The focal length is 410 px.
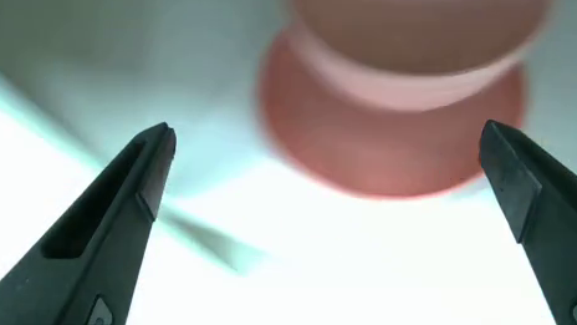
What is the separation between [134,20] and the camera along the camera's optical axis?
0.310 meters

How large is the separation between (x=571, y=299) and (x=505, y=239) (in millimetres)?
137

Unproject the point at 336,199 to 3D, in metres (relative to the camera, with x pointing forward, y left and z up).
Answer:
(0.232, -0.027, -0.022)

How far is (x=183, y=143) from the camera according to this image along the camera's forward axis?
265 mm

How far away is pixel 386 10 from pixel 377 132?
88mm

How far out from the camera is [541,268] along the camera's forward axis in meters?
0.094

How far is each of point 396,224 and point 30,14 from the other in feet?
1.061

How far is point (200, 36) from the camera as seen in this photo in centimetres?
29.5

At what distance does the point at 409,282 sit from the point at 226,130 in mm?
142

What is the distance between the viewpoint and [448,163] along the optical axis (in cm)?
21.3

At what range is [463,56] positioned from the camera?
237 mm

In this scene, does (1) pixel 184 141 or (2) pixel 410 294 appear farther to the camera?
(1) pixel 184 141

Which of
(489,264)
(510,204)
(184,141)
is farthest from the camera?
(184,141)

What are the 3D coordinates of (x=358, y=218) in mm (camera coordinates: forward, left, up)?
(225, -39, -31)

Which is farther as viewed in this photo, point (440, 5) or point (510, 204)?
point (440, 5)

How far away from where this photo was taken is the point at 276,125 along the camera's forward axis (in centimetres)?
24.3

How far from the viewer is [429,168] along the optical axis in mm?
215

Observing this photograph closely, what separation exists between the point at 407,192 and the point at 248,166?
3.79 inches

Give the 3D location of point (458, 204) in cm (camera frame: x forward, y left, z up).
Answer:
(21.8, -9.2, -2.3)

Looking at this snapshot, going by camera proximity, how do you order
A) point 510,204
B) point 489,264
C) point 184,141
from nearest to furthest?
point 510,204 → point 489,264 → point 184,141

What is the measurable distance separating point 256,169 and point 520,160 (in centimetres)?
16.8

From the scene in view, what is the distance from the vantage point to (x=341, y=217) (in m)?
0.228

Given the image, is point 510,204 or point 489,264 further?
point 489,264
